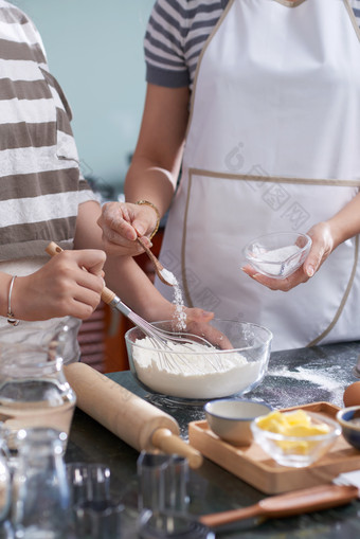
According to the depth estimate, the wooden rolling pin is 1.27 m from the camera.
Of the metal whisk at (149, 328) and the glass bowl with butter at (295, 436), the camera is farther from the metal whisk.
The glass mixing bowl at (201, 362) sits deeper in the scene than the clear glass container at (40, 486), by 0.36 m.
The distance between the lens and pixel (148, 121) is 1.96 m.
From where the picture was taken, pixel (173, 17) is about 1.86 m away.
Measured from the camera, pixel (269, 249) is 1.77 m away.
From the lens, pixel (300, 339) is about 1.89 m away.
